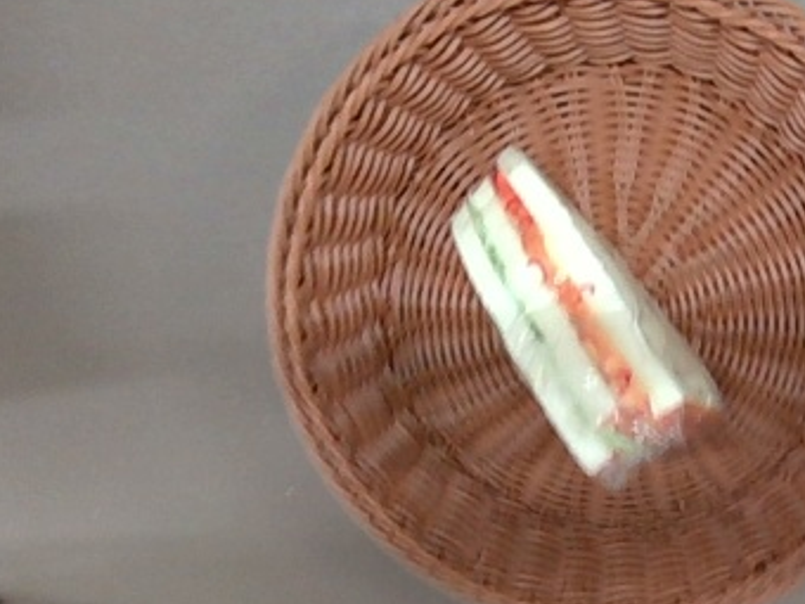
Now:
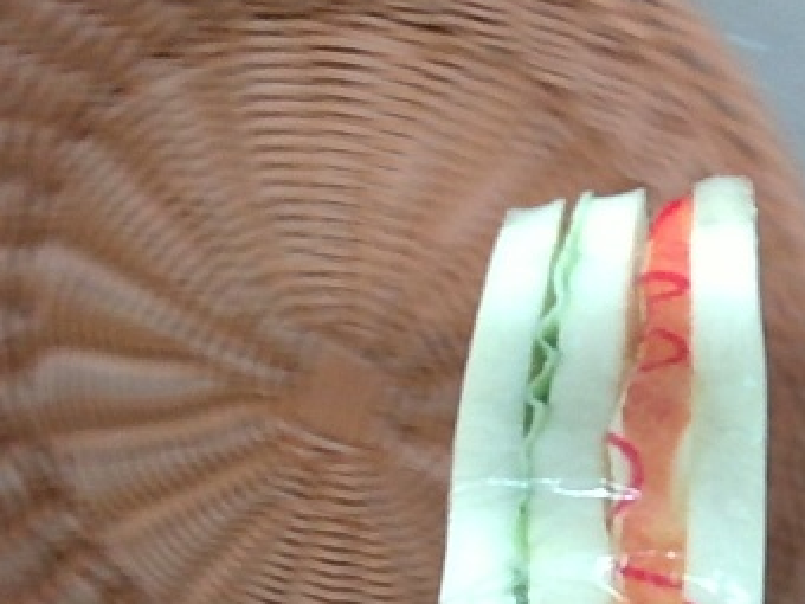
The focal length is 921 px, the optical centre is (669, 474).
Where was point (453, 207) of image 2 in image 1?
[654, 174]
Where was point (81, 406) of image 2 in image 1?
[433, 373]
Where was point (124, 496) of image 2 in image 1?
[472, 426]
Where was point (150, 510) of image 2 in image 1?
[491, 431]
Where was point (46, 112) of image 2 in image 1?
[388, 183]
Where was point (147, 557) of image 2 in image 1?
[495, 464]
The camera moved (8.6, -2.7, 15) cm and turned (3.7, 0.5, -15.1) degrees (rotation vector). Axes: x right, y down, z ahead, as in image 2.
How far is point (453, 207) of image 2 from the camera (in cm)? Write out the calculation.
In image 1: (654, 174)
Lens distortion: small
Corrected for the turn = (654, 174) rotated by (-3.7, -0.5, 15.1) degrees = (716, 243)
Shift in x = 716 - 453 = 263 px
Pixels from centre = 716 - 669 = 47 px
Depth = (focal length * move right - pixels from centre * move ahead) / shift = (921 * 8.6 - 47 * 15) / 263 = (7920.6 - 705) / 263 = 7215.6 / 263 = 27.4 cm
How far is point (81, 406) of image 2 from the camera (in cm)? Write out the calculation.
In image 1: (433, 373)
Lens distortion: small
Corrected for the turn = (433, 373) rotated by (-3.7, -0.5, 15.1) degrees = (453, 373)
Shift in x = 453 - 81 = 372 px
Pixels from centre = 453 - 669 = -216 px
Depth = (focal length * move right - pixels from centre * move ahead) / shift = (921 * 8.6 - (-216) * 15) / 372 = (7920.6 - (-3240)) / 372 = 11160.6 / 372 = 30.0 cm
